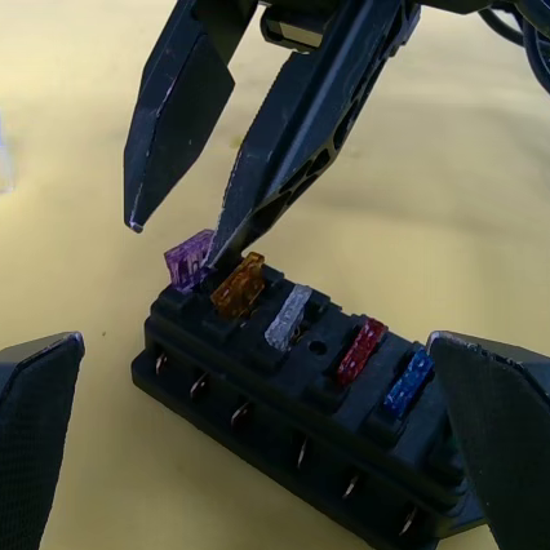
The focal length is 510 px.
straight-line distance the purple fuse at (187, 261) to the amber fuse at (238, 284) (millimetres): 17
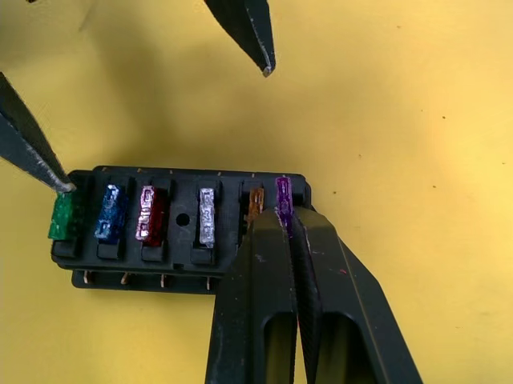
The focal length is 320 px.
straight-line distance the green fuse at (61, 217) to the pale fuse at (207, 217) (millimetres): 48
